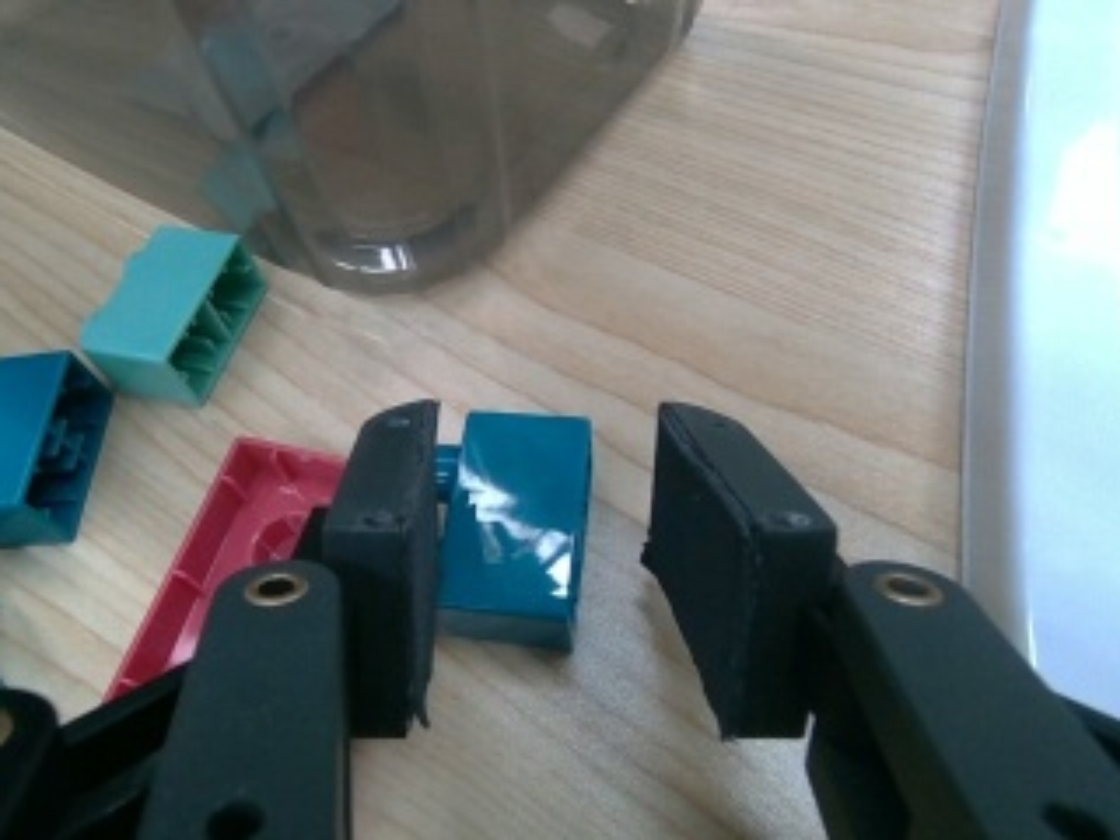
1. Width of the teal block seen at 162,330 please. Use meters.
Just about 0.024 meters.
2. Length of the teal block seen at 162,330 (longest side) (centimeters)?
3.4 centimeters.
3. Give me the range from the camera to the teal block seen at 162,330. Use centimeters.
Close to 13.8 centimeters.
